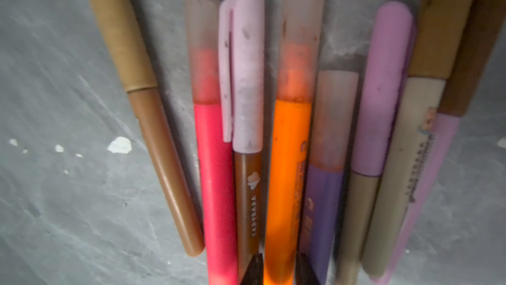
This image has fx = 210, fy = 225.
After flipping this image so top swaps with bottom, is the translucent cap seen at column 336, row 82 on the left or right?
right
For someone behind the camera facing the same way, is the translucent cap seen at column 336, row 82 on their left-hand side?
no
